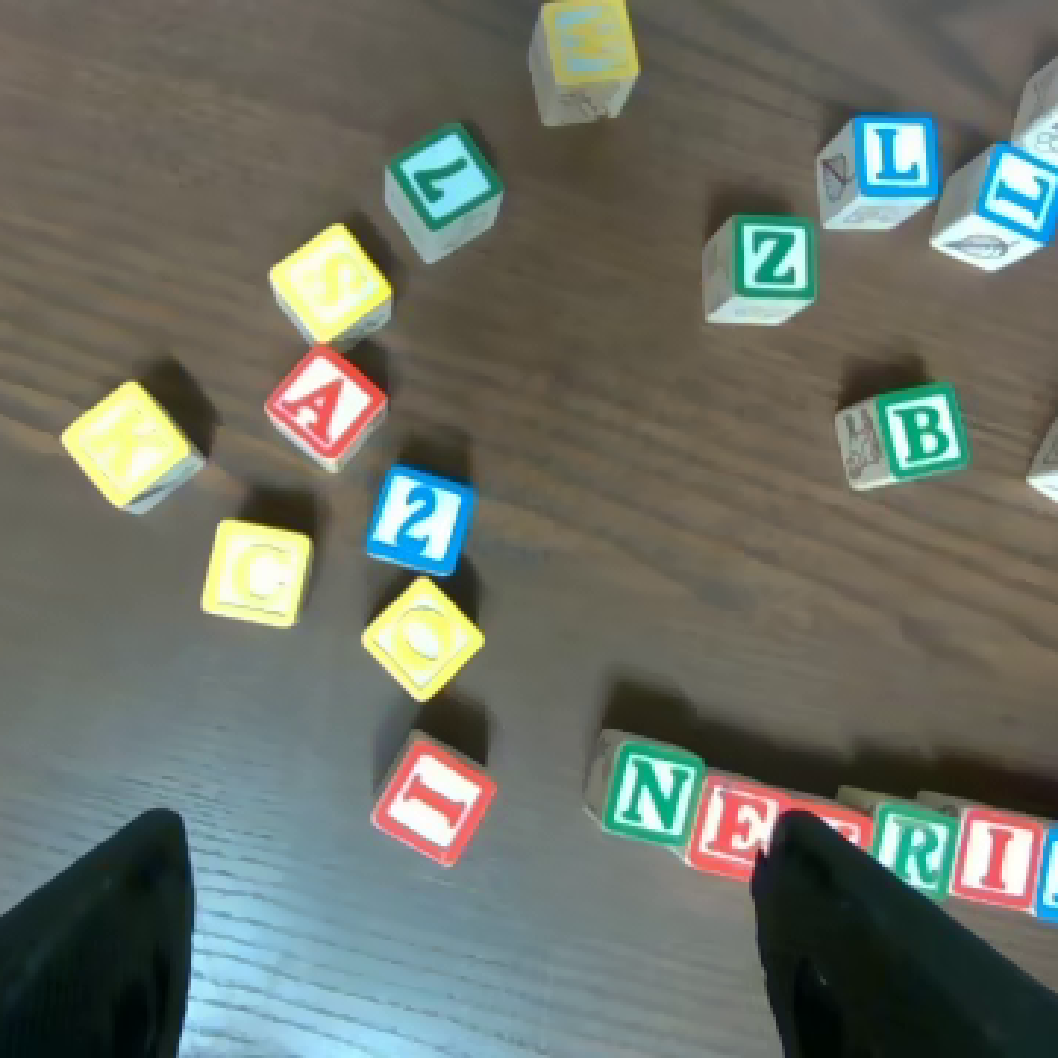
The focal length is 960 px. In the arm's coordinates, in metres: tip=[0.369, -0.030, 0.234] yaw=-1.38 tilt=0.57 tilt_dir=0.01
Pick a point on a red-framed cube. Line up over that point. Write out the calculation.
Red-framed cube: pixel (327, 407)
Going straight down, the gripper lands at: (383, 697)
Error right in the picture: about -0.021 m
Error up in the picture: about 0.095 m
Picture right, in the arm's axes = (cos(yaw), sin(yaw)) = (cos(-1.38), sin(-1.38)) = (0.190, -0.982)
Picture up, in the arm's axes = (-sin(yaw), cos(yaw)) = (0.982, 0.190)
Move = error right * picture right + error up * picture up = -0.021 * (0.190, -0.982) + 0.095 * (0.982, 0.190) = (0.089, 0.039) m
New position = tip + move = (0.369, -0.030) + (0.089, 0.039) = (0.458, 0.009) m
Distance to move = sqrt(0.089^2 + 0.039^2) = 0.097 m
Lined up already (within 0.02 m)? 0.097 >= 0.02, so no
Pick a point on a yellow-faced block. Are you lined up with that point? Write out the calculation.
Yellow-faced block: pixel (424, 642)
Going straight down, the gripper lands at: (383, 697)
Error right in the picture: about 0.011 m
Error up in the picture: about 0.020 m
Picture right, in the arm's axes = (cos(yaw), sin(yaw)) = (cos(-1.38), sin(-1.38)) = (0.190, -0.982)
Picture up, in the arm's axes = (-sin(yaw), cos(yaw)) = (0.982, 0.190)
Move = error right * picture right + error up * picture up = 0.011 * (0.190, -0.982) + 0.020 * (0.982, 0.190) = (0.022, -0.007) m
New position = tip + move = (0.369, -0.030) + (0.022, -0.007) = (0.391, -0.037) m
Distance to move = sqrt(0.022^2 + (-0.007)^2) = 0.023 m
Lined up (within 0.02 m)? 0.023 >= 0.02, so no
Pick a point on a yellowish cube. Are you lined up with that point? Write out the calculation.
Yellowish cube: pixel (139, 456)
Going straight down, the gripper lands at: (383, 697)
Error right in the picture: about -0.080 m
Error up in the picture: about 0.078 m
Picture right, in the arm's axes = (cos(yaw), sin(yaw)) = (cos(-1.38), sin(-1.38)) = (0.190, -0.982)
Picture up, in the arm's axes = (-sin(yaw), cos(yaw)) = (0.982, 0.190)
Move = error right * picture right + error up * picture up = -0.080 * (0.190, -0.982) + 0.078 * (0.982, 0.190) = (0.061, 0.093) m
New position = tip + move = (0.369, -0.030) + (0.061, 0.093) = (0.430, 0.063) m
Distance to move = sqrt(0.061^2 + 0.093^2) = 0.111 m
Lined up (within 0.02 m)? 0.111 >= 0.02, so no
